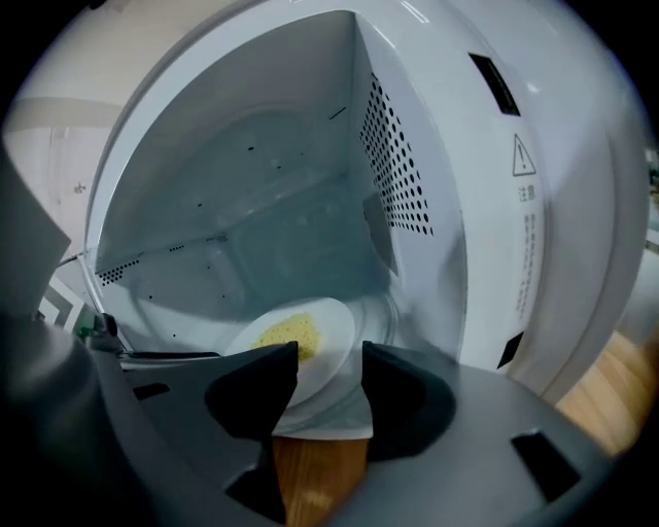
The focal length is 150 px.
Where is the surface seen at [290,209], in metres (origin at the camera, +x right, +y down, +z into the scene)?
(-0.068, -0.107, 0.279)

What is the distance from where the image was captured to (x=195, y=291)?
0.737 feet

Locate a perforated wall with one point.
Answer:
(396, 164)

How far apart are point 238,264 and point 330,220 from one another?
8.78 inches

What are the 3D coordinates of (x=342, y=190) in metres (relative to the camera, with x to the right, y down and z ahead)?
(0.027, -0.132, 0.257)

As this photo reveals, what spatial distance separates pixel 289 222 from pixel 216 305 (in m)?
0.217

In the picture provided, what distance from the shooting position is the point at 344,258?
29.8 cm

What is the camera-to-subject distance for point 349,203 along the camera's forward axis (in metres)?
0.259

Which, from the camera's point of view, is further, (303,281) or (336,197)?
(303,281)

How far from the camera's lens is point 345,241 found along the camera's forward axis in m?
0.289

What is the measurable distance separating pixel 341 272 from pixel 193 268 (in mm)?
276

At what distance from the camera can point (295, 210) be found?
28.0 cm

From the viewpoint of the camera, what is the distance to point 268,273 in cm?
32.9

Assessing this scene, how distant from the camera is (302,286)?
1.055ft

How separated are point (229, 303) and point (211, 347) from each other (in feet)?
0.321

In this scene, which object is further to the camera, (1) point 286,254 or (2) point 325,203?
(1) point 286,254

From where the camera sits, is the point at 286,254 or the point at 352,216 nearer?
the point at 352,216

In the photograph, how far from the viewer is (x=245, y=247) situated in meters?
0.313
